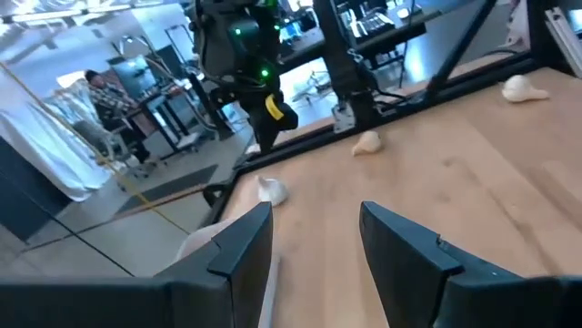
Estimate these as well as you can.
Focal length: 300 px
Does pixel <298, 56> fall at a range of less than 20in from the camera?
no

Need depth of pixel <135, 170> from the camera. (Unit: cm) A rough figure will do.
About 484cm.

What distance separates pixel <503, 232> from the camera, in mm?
Roughly 338mm.

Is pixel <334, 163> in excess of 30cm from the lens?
yes

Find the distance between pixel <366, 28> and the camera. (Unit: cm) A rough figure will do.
I'd estimate 124cm.

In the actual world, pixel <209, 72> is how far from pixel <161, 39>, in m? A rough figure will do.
Looks like 5.43m.

